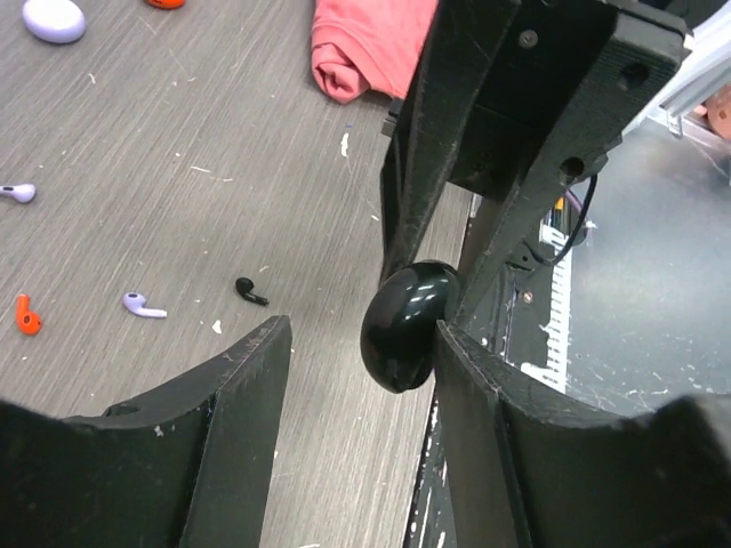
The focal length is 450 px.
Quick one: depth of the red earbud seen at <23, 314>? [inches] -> 12.2 in
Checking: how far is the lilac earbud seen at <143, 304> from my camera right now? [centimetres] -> 34.8 cm
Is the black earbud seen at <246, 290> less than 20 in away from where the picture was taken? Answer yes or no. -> yes
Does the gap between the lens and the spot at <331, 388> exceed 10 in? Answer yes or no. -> yes
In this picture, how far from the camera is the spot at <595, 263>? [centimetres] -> 50.7 cm
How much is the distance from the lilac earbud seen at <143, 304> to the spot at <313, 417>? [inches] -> 6.3 in
